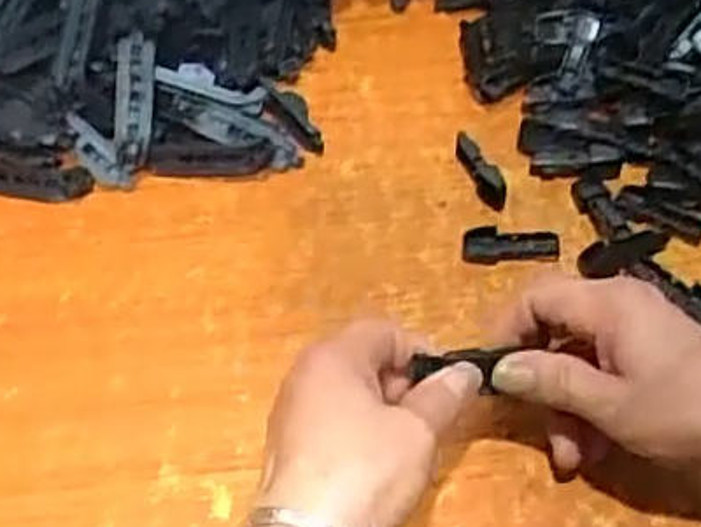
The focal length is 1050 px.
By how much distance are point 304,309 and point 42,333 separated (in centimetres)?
13.1

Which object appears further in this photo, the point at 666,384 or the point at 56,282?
the point at 56,282

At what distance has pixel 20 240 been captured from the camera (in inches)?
22.23

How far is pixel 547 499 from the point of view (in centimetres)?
48.3

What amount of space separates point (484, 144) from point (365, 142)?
70 millimetres

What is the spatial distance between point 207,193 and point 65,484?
0.18 meters

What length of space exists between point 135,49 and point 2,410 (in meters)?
0.21

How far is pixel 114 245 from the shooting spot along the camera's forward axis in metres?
0.56

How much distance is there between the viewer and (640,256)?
1.807ft

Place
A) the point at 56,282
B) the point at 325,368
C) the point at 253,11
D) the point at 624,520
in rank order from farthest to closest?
the point at 253,11, the point at 56,282, the point at 624,520, the point at 325,368

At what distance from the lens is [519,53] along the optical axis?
0.63 m

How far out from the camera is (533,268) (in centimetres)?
55.5

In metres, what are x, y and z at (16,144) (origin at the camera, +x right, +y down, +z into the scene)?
(-0.177, -0.063, 0.574)

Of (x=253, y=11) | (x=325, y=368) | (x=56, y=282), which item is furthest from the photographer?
(x=253, y=11)

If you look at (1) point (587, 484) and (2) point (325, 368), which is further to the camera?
(1) point (587, 484)

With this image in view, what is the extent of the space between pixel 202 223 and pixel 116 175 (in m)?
0.06

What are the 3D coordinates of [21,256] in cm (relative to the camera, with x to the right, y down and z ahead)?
(-17.0, -0.4, 55.9)

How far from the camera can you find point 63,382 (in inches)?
20.44

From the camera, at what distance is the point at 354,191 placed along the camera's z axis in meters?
0.59

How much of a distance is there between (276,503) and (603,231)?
0.27 m

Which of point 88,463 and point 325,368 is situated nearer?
point 325,368

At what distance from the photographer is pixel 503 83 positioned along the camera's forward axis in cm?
62.4

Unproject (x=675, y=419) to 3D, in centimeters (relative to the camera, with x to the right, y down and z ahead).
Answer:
(13.3, 6.4, 42.4)
